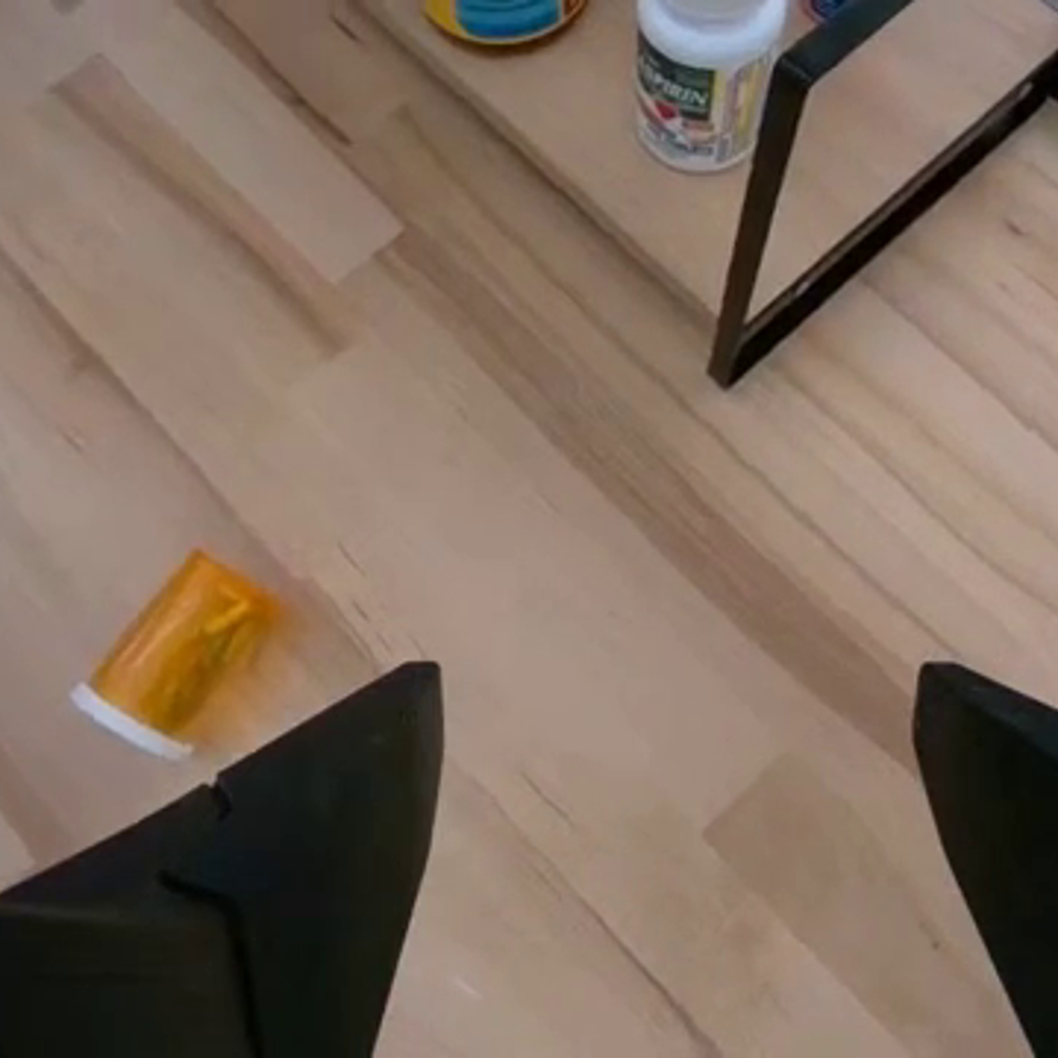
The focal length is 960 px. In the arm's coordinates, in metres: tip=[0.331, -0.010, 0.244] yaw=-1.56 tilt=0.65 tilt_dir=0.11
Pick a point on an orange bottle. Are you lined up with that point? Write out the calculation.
Orange bottle: pixel (174, 653)
Spot straight below the gripper: (677, 782)
Gap right in the image: about -0.178 m
Gap up in the image: about 0.042 m
Image right, in the arm's axes = (cos(yaw), sin(yaw)) = (cos(-1.56), sin(-1.56)) = (0.011, -1.000)
Image up, in the arm's axes = (-sin(yaw), cos(yaw)) = (1.000, 0.011)
Move = gap right * image right + gap up * image up = -0.178 * (0.011, -1.000) + 0.042 * (1.000, 0.011) = (0.040, 0.178) m
New position = tip + move = (0.331, -0.010) + (0.040, 0.178) = (0.371, 0.168) m
Length of the move = sqrt(0.040^2 + 0.178^2) = 0.182 m
Lined up (within 0.02 m)? 0.182 >= 0.02, so no
